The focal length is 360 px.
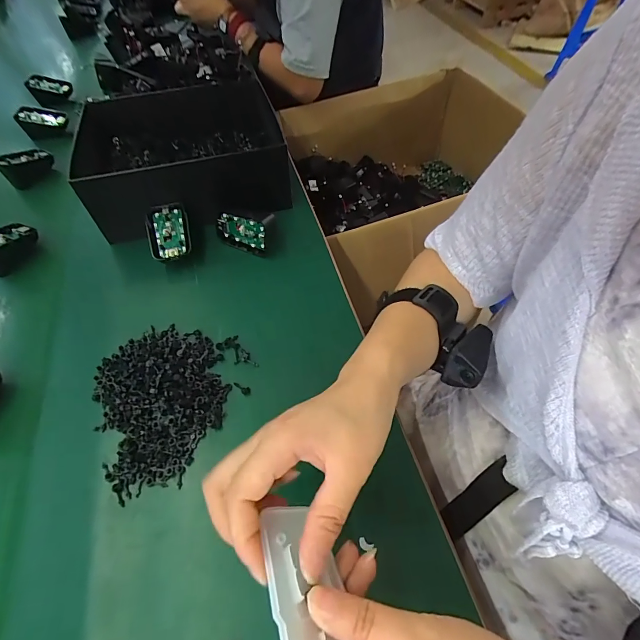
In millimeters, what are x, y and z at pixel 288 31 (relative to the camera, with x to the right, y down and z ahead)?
(-57, -515, 651)

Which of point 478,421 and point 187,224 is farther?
point 187,224

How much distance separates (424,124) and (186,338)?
0.809m

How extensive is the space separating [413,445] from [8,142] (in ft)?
3.842

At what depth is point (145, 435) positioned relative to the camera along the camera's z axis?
0.299m

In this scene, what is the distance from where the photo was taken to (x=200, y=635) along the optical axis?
23.2cm

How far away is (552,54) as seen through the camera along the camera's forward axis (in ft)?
5.921

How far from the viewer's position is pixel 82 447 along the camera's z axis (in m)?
0.299

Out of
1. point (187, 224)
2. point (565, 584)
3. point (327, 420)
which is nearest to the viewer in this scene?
point (327, 420)

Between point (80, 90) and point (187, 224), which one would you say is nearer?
point (187, 224)

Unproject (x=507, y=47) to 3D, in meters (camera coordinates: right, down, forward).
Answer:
(0.958, -1.389, 1.858)

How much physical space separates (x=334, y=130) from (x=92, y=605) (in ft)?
2.827

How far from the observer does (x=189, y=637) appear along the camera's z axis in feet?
0.757

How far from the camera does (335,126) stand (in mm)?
811

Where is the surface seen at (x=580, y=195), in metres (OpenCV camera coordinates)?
(0.147, -0.071, 0.206)

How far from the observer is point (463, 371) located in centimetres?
28.6

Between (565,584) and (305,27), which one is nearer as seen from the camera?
(565,584)

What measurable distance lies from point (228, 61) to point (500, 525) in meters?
0.802

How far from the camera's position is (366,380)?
0.238m

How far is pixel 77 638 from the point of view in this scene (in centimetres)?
23.2

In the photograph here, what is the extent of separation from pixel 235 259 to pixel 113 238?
14.7cm

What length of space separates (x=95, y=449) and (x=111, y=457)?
1.9 centimetres

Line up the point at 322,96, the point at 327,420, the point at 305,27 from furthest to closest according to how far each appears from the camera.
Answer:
the point at 322,96, the point at 305,27, the point at 327,420
